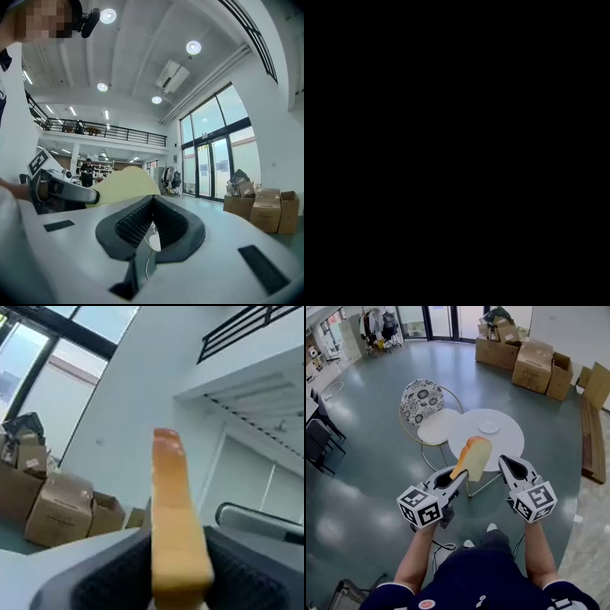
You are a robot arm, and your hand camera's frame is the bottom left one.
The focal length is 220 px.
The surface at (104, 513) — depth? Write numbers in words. Two hundred thirty-one centimetres
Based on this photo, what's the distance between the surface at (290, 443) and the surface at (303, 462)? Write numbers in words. One hundred eight centimetres
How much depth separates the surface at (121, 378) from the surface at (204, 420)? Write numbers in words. Fifty-one centimetres
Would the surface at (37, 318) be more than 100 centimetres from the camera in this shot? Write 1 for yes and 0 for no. 1
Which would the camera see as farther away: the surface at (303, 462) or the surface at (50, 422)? The surface at (303, 462)
